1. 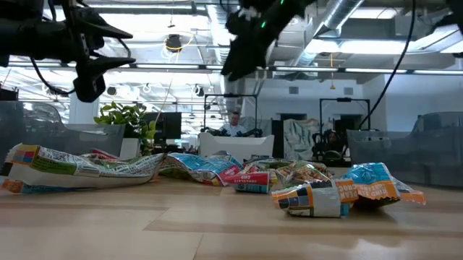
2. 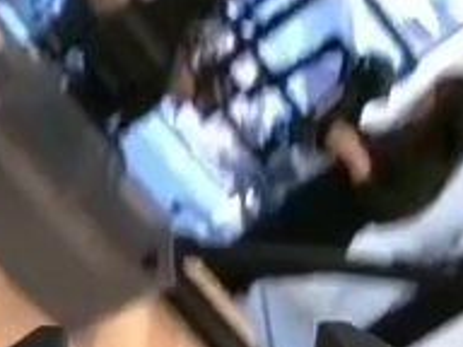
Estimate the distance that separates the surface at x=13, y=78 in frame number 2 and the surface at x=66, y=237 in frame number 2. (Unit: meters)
roughly 0.13 meters
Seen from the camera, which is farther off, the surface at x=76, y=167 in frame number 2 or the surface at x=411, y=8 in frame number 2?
the surface at x=411, y=8 in frame number 2
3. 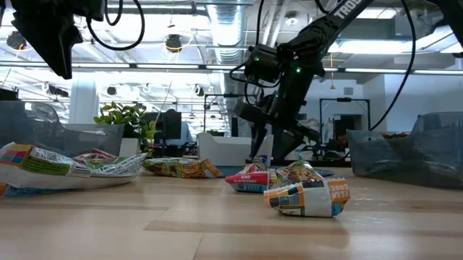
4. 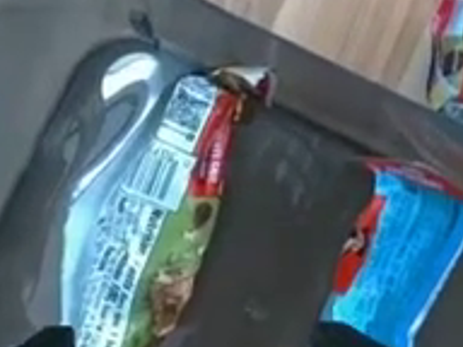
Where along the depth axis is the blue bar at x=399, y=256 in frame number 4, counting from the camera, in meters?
roughly 0.22 meters
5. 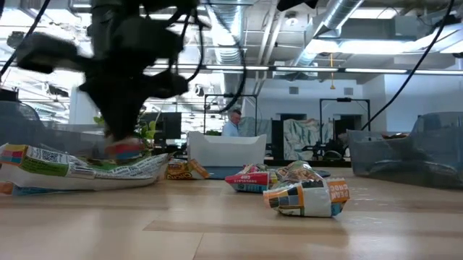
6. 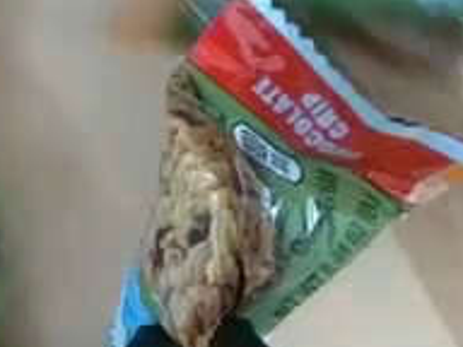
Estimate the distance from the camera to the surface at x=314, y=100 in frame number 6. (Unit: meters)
roughly 0.12 meters
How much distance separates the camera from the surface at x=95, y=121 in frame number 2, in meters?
roughly 0.68 meters
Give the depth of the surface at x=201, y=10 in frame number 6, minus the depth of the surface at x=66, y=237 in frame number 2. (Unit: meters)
-0.37 meters
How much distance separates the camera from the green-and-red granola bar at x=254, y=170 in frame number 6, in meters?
roughly 0.11 meters
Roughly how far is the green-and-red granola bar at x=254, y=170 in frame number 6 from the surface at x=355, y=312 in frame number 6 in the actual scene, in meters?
roughly 0.05 meters
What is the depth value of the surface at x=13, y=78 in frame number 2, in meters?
roughly 0.55 meters
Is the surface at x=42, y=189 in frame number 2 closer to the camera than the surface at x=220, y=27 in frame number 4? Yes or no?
no
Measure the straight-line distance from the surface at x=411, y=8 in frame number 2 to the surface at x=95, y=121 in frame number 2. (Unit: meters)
roughly 3.41 meters
